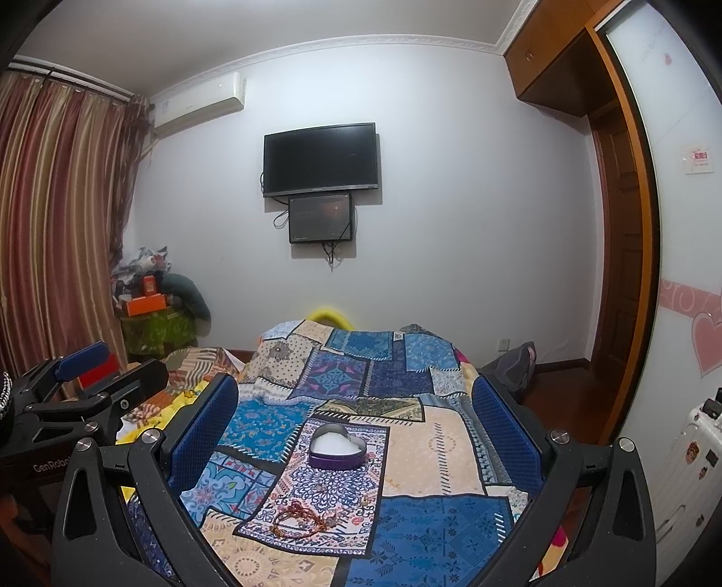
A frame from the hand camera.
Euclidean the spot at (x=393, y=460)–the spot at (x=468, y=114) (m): 1.97
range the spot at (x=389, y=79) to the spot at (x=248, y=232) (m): 1.45
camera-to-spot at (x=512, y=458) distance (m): 0.07
